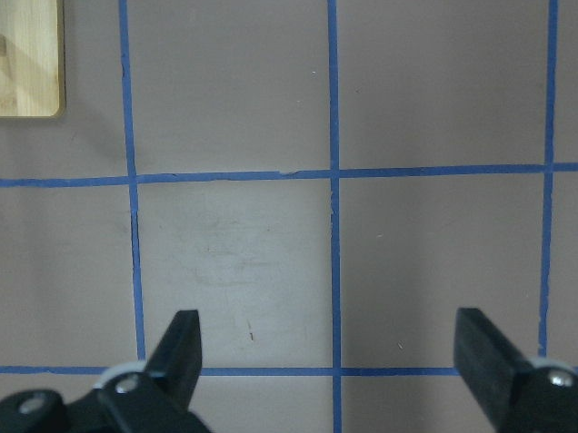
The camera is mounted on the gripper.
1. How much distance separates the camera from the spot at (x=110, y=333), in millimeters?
approximately 526 millimeters
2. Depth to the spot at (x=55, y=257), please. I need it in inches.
approximately 20.6 inches
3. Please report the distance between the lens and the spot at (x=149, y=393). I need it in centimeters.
approximately 9.7 centimeters
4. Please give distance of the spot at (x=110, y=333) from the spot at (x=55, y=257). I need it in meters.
approximately 0.114 meters
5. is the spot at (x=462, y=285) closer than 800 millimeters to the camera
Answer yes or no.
yes
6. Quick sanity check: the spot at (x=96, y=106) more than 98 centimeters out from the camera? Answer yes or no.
no
